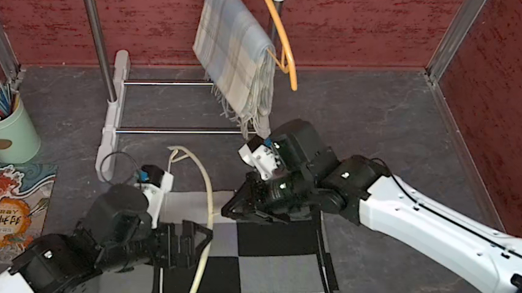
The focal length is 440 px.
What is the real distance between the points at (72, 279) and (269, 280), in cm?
47.0
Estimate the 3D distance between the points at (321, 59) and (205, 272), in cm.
73.5
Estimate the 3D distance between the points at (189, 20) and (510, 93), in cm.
75.8
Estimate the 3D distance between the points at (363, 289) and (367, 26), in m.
0.655
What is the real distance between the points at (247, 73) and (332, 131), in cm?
35.3
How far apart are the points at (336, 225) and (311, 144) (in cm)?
39.4
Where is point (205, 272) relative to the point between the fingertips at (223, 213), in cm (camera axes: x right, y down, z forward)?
-3.1, 9.3, -2.4
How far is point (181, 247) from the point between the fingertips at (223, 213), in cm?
14.1
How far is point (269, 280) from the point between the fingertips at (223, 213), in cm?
20.3
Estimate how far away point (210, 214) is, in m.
0.782
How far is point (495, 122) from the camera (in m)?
1.024
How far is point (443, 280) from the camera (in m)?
0.872
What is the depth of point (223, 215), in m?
0.757
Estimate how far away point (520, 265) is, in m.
0.443
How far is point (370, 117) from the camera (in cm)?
114.8
